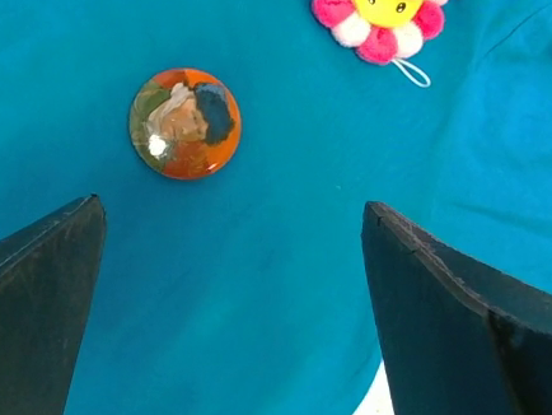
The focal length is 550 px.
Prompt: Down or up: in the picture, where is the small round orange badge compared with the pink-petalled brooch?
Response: down

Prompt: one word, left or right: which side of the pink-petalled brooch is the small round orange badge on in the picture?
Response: left

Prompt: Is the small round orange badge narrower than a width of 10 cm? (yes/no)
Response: yes

